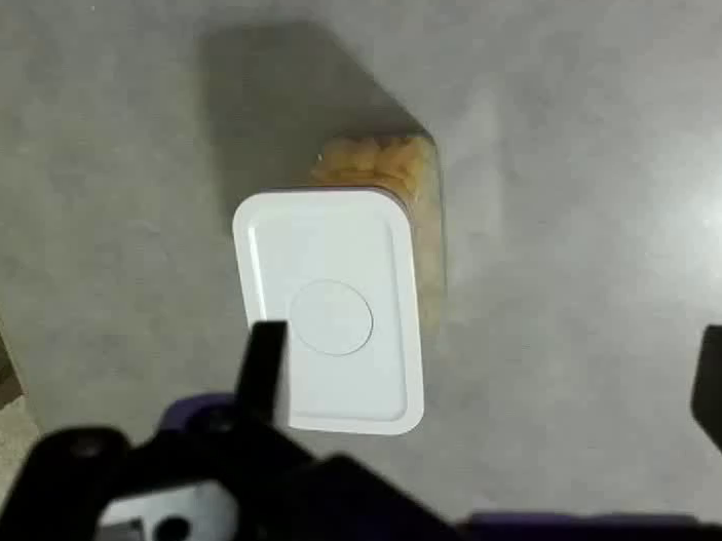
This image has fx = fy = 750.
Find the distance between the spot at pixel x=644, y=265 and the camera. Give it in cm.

55.4 centimetres

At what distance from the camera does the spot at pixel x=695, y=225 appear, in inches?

21.0 inches

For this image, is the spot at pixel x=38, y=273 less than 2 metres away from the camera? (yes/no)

Yes

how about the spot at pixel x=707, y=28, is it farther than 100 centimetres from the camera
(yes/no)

No

